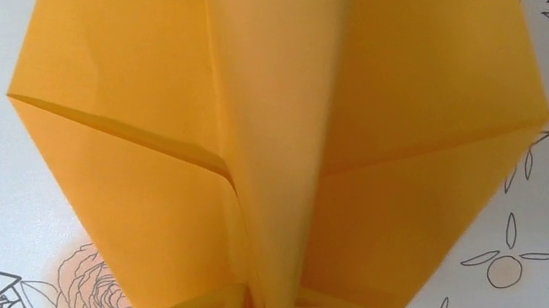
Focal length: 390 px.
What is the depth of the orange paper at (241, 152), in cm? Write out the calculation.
Actual size ≈ 11.4 cm
Edge pixels: (41, 152), (522, 152)
Apparent size = 522 - 41 = 481 px
Distance from the camera = focal length · actual size / apparent size = 390 · 11.4 / 481 = 9.2 cm
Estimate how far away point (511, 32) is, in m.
0.084
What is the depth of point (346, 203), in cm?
9.0
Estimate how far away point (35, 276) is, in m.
0.102
